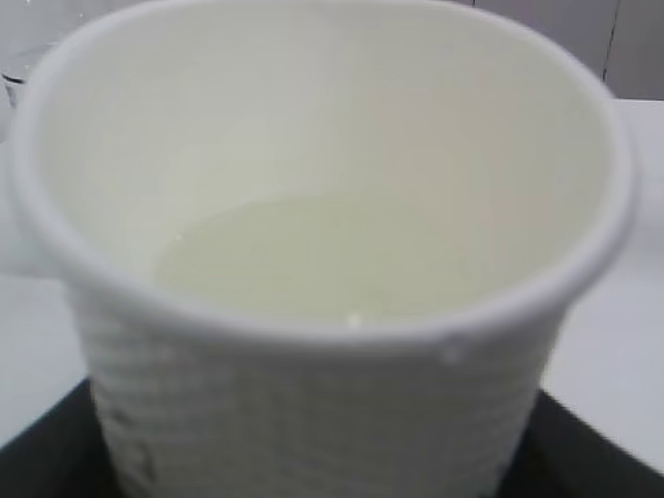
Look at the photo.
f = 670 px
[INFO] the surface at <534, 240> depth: 108 millimetres
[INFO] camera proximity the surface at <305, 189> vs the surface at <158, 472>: the surface at <158, 472>
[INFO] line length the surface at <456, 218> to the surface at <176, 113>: 56 millimetres
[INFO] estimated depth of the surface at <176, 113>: 120 millimetres
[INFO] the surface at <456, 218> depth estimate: 129 millimetres
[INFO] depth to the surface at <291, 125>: 133 millimetres
